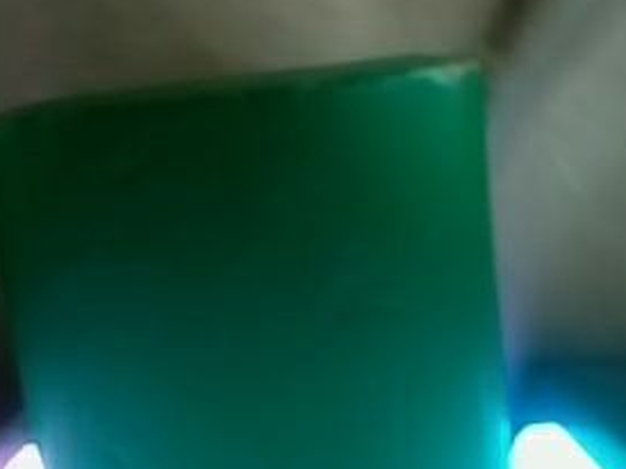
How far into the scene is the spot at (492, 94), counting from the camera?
2.4 in

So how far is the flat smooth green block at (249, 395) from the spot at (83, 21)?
1.2 in

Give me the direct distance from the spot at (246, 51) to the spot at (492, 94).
0.8 in

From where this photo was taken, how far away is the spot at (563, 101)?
2.5 in

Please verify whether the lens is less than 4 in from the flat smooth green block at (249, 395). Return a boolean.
True

